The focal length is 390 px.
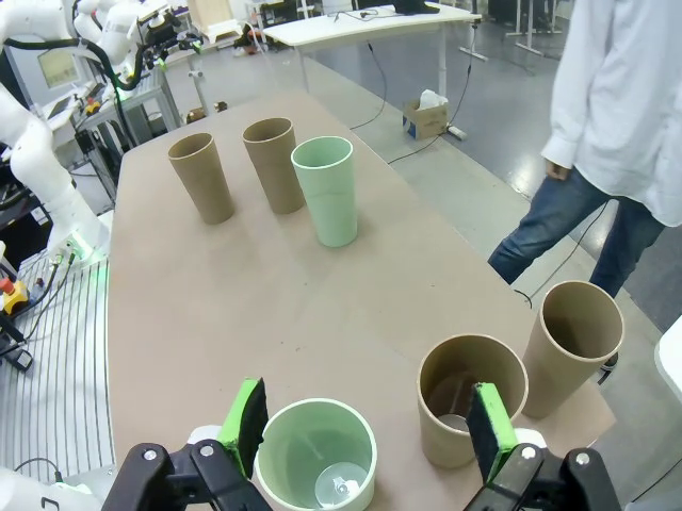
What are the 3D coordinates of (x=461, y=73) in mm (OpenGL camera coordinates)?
(1189, 1912, -3326)

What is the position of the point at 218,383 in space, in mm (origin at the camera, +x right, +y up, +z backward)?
(-163, -155, -477)

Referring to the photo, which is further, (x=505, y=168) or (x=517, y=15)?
(x=517, y=15)

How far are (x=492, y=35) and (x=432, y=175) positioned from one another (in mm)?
3738

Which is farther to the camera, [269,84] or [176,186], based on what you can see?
[269,84]

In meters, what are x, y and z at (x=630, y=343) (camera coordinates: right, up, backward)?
(1.232, -0.325, -1.285)

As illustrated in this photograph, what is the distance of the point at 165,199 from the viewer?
80.6 cm

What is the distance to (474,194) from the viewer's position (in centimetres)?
205.4

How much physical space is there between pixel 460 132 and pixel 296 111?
1.83 metres

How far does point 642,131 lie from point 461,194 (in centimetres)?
150.3

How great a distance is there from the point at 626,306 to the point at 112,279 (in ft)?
6.28

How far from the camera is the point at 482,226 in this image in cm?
187.0

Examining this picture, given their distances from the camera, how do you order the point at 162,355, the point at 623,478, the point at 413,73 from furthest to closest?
the point at 413,73 > the point at 623,478 > the point at 162,355

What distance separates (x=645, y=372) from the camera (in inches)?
46.65

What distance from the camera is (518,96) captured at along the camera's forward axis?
2.90 meters

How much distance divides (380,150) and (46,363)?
7.461 ft

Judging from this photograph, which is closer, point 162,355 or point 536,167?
point 162,355

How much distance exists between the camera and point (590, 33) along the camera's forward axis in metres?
0.52

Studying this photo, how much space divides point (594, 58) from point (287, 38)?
1627 mm

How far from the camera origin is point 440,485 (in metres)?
0.35

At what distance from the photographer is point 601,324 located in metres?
0.31

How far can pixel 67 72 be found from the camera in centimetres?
227.0

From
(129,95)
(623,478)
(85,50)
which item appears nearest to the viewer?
(85,50)
